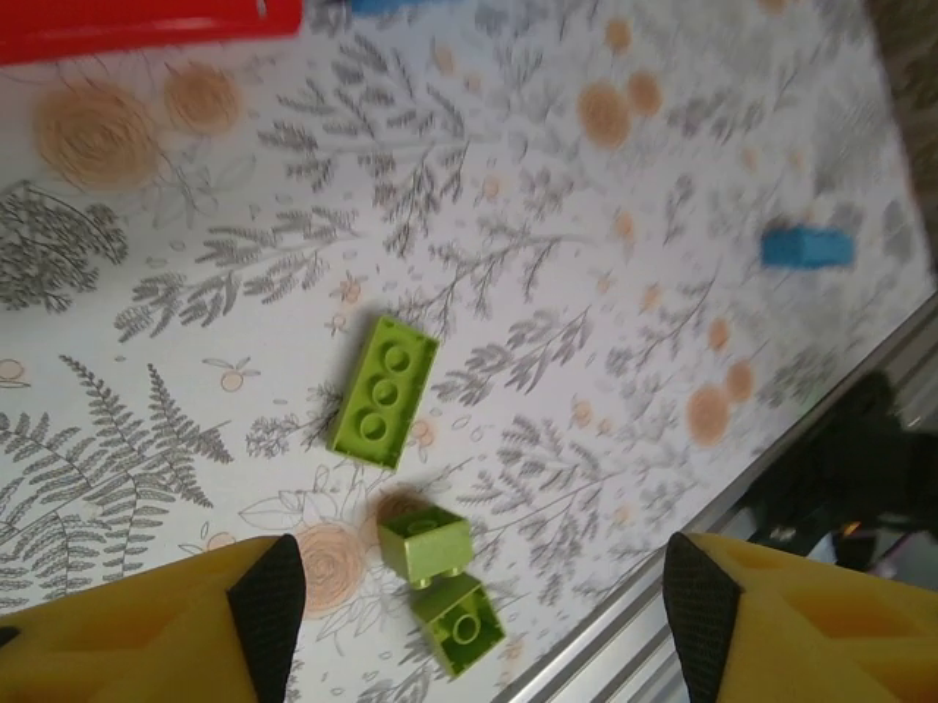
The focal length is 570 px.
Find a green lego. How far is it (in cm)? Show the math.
Location: (378, 406)
Edge pixels: (362, 459), (406, 327)
Span in pixels = sqrt((406 - 362)^2 + (459 - 327)^2) = 139 px
Physical span ≈ 6.3 cm
Depth = focal length * physical span / span in pixels = 570 * 6.3 / 139 = 25.8 cm
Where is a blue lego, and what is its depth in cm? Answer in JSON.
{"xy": [802, 248], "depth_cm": 38.7}
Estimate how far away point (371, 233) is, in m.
0.267
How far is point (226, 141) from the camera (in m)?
0.237
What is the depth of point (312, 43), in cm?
25.5
